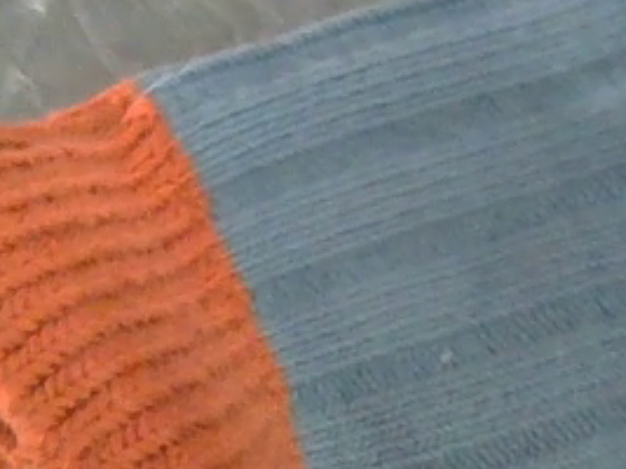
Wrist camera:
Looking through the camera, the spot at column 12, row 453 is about 69 mm away.
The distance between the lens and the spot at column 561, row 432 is 109 mm.
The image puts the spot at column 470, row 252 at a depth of 110 mm.
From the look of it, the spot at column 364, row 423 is 106 mm from the camera.
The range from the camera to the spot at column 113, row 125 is 105 mm.
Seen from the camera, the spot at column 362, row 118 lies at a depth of 110 mm.
